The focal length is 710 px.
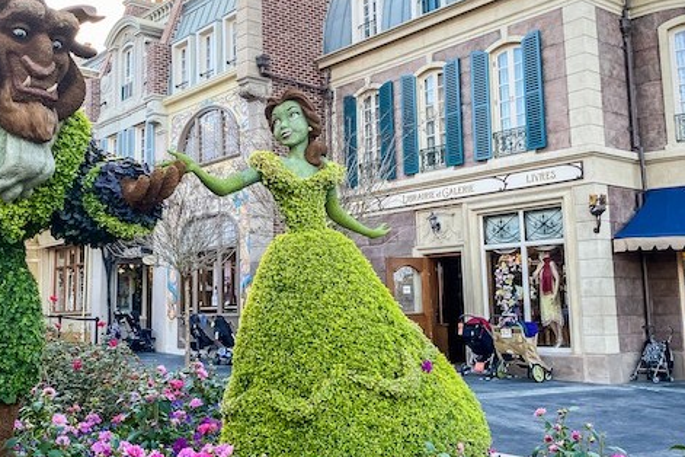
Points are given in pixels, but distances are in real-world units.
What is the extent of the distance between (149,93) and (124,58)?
240 centimetres

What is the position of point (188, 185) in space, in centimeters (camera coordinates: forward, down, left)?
(1746, -107, 386)

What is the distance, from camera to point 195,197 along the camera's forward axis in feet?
57.6

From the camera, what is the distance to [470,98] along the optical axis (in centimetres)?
1405

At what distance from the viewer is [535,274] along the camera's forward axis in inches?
518

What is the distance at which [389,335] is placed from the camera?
3953 mm

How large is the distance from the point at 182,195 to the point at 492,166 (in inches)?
294

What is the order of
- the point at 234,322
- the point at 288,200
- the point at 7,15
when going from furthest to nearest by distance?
the point at 234,322 → the point at 288,200 → the point at 7,15

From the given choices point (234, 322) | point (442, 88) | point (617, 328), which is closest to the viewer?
point (617, 328)

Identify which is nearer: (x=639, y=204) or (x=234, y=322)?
(x=639, y=204)

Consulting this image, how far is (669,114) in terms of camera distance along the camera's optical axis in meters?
12.9

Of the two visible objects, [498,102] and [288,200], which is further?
[498,102]

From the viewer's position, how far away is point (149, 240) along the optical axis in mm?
16783

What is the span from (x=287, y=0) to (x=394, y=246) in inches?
260

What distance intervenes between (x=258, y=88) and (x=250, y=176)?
41.4 ft

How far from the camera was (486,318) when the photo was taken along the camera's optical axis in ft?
44.9

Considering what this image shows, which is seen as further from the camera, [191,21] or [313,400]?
[191,21]

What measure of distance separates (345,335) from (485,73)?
10.9m

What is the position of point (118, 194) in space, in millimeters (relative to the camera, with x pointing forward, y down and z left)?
(3906, -192, 1260)

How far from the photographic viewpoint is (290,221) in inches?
171

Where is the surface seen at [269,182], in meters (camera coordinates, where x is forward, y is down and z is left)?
(4.35, -0.28, 0.45)

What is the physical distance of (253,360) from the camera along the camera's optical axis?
12.8ft

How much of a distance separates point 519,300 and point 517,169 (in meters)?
2.42
